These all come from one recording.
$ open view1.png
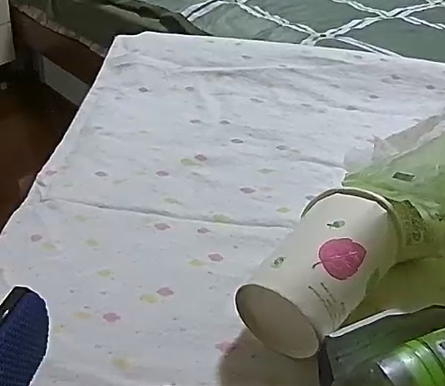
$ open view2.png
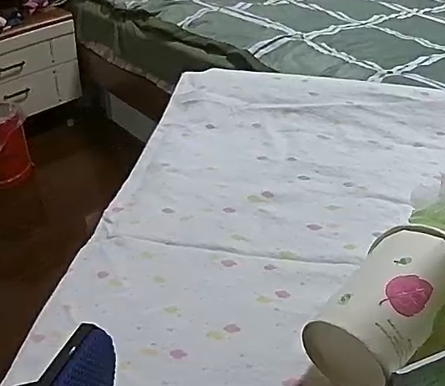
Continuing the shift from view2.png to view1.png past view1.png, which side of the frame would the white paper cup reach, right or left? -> left
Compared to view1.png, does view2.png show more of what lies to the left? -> yes
